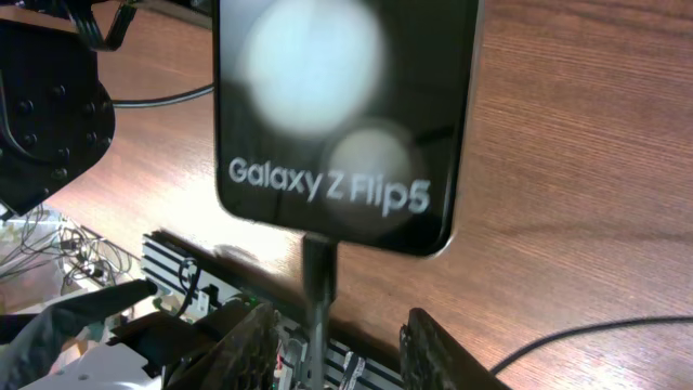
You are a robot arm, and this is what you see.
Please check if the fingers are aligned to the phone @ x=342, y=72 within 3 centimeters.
no
